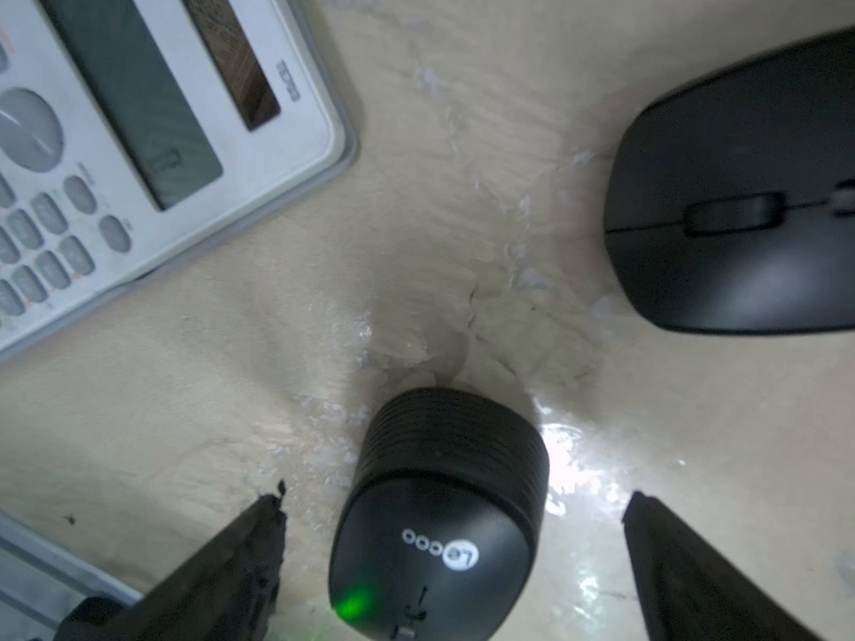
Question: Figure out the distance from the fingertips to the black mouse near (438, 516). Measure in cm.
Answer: About 0.8 centimeters straight-line.

